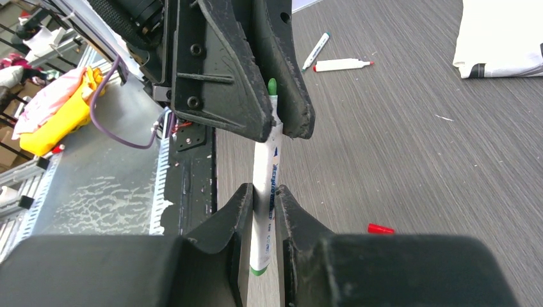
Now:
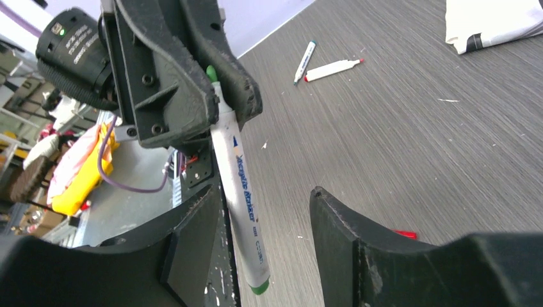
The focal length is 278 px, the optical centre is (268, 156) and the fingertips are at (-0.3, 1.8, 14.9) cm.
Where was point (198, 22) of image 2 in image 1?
[268, 6]
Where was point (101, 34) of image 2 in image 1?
out of view
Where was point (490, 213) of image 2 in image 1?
[460, 224]
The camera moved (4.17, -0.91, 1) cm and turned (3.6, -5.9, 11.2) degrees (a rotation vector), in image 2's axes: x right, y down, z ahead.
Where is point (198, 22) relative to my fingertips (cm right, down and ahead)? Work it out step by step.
Same point in image 1: (268, 6)
Lens distortion: small
Without the rotation = (268, 6) rotated by (-3.6, 5.9, -11.2) degrees = (269, 28)
Parallax in x = 269 − 198 = 71 px
Pixels from centre = 269 − 268 = 1 px
Depth = (focal length × move right − pixels from centre × move ahead) ÷ parallax = (278 × 4.17 − 1 × 1) ÷ 71 = (1159.26 − 1) ÷ 71 = 1158.26 ÷ 71 = 16.3 cm
Right of the camera = (x − centre x) × depth ÷ focal length = (198 − 268) × 16.3 ÷ 278 = -4.1 cm
Down from the camera = (y − centre y) × depth ÷ focal length = (22 − 156) × 16.3 ÷ 278 = -7.9 cm
Offset = (right, down, depth) − fingertips = (-4.1, -7.9, 16.3) − (-0.3, 1.8, 14.9) = (-3.8, -9.7, 1.4) cm
Between the fingers? no
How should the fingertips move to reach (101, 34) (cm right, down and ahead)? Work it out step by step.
Same point in image 1: out of view, so can't triangulate
Depth ≈ 21.9 cm
Right of the camera ≈ -13.3 cm
Down from the camera ≈ -9.8 cm
Offset = (right, down, depth) − fingertips = (-13.3, -9.8, 21.9) − (-0.3, 1.8, 14.9) = (-13.0, -11.6, 7.0) cm
Between the fingers? no
